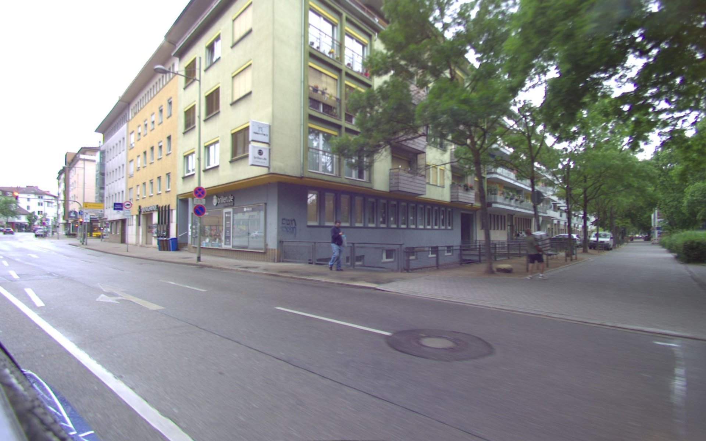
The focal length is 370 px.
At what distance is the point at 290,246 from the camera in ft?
53.9

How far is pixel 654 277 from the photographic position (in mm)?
13795

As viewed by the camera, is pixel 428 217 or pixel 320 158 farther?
pixel 428 217

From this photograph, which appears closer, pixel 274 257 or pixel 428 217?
pixel 274 257

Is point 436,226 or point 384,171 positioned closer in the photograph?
point 384,171

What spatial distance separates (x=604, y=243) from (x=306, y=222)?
106ft

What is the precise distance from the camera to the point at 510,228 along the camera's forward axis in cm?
4635

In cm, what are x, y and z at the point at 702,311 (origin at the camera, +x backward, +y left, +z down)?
(-745, -722, 182)

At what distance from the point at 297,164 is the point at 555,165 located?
18234 mm

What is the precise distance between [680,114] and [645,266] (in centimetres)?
724

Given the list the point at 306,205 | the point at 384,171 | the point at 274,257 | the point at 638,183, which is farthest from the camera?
the point at 638,183

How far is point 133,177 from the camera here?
124ft

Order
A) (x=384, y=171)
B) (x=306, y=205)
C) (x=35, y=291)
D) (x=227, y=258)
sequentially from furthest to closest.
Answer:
(x=384, y=171) > (x=227, y=258) > (x=306, y=205) > (x=35, y=291)

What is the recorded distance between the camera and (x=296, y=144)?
1652 centimetres

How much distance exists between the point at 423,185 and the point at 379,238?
182 inches

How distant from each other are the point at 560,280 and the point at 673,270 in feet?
29.0

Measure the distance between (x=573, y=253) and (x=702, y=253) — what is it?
235 inches

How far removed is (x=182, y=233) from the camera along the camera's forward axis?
90.0 feet

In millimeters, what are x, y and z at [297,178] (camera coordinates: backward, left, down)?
(-16562, 2267, -1811)

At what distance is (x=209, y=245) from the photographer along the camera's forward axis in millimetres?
22645

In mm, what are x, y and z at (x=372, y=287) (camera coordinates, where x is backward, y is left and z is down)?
(-22626, -1534, 4094)

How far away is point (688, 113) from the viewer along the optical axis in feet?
52.9

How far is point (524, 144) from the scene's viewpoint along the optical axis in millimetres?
22868
